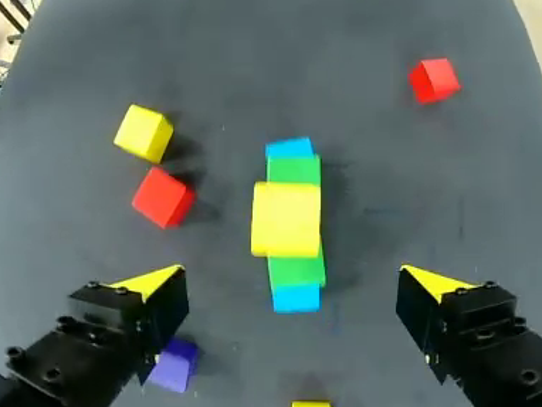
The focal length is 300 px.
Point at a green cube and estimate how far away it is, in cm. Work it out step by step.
Location: (283, 169)
Endpoints: (267, 169), (319, 169)
Apparent size = 319 - 267 = 52 px
Actual size ≈ 2.9 cm
Distance from the camera = focal length × actual size / apparent size = 300 × 2.9 / 52 = 16.7 cm
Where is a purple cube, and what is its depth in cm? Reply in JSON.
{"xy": [175, 366], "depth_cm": 15.6}
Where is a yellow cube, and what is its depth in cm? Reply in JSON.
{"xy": [144, 134], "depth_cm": 19.1}
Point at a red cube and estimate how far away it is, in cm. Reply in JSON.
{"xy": [162, 200], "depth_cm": 18.3}
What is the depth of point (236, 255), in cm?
20.9
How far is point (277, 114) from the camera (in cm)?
23.8
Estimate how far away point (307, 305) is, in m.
0.18
